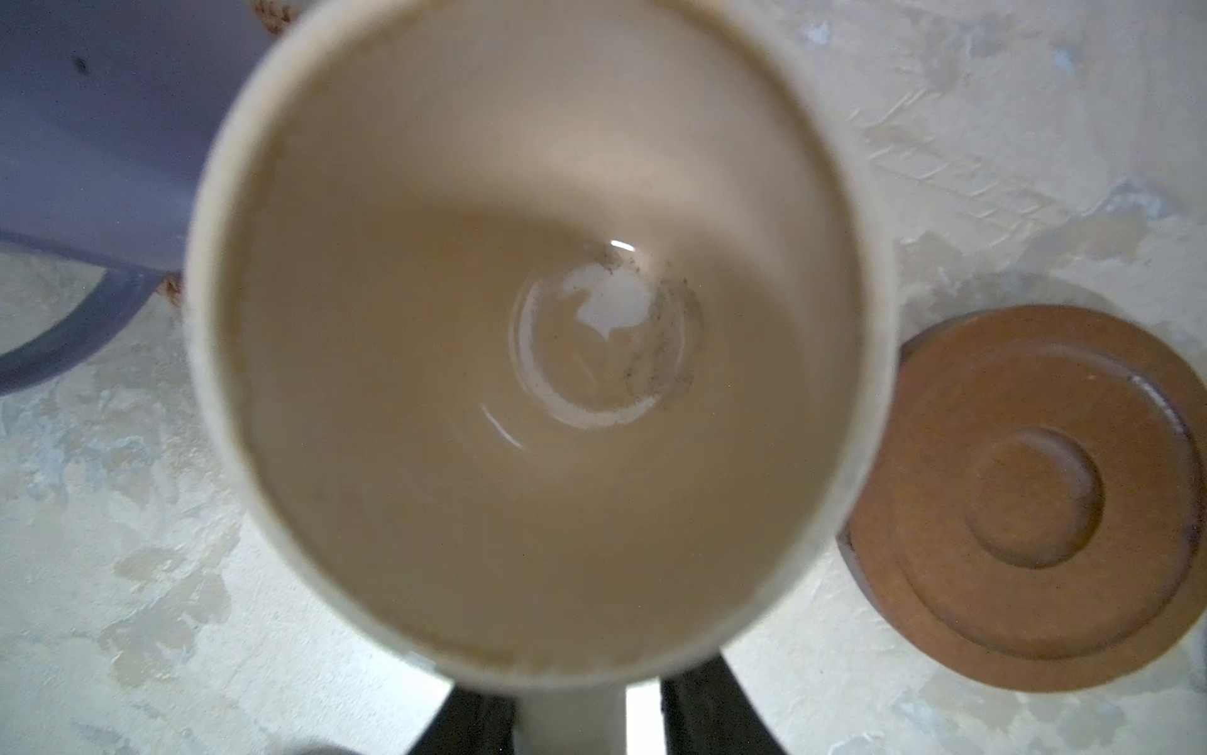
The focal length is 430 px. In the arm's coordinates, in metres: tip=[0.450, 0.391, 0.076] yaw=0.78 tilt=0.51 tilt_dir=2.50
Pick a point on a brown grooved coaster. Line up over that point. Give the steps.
Brown grooved coaster: pixel (1025, 554)
Spot straight below the gripper: (604, 532)
Gap right in the image ≈ 0.132 m
Gap up in the image ≈ -0.002 m
Image right, in the arm's axes = (cos(yaw), sin(yaw)) = (cos(0.78), sin(0.78)) = (0.711, 0.703)
Image up, in the arm's axes = (-sin(yaw), cos(yaw)) = (-0.703, 0.711)
Move = gap right × image right + gap up × image up = 0.132 × (0.711, 0.703) + (-0.002) × (-0.703, 0.711) = (0.095, 0.091) m
New position = tip + move = (0.450, 0.391) + (0.095, 0.091) = (0.545, 0.482) m
Distance to move = √(0.095² + 0.091²) = 0.132 m
Lined up before moving (within 0.02 m)? 0.132 ≥ 0.02, so no
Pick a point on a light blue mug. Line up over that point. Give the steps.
Light blue mug: pixel (123, 77)
Spot straight below the gripper: (604, 532)
Gap right in the image ≈ -0.092 m
Gap up in the image ≈ 0.106 m
Image right, in the arm's axes = (cos(yaw), sin(yaw)) = (cos(0.78), sin(0.78)) = (0.711, 0.703)
Image up, in the arm's axes = (-sin(yaw), cos(yaw)) = (-0.703, 0.711)
Move = gap right × image right + gap up × image up = -0.092 × (0.711, 0.703) + 0.106 × (-0.703, 0.711) = (-0.140, 0.011) m
New position = tip + move = (0.450, 0.391) + (-0.140, 0.011) = (0.310, 0.402) m
Distance to move = √((-0.140)² + 0.011²) = 0.140 m
Lined up before moving (within 0.02 m)? 0.140 ≥ 0.02, so no
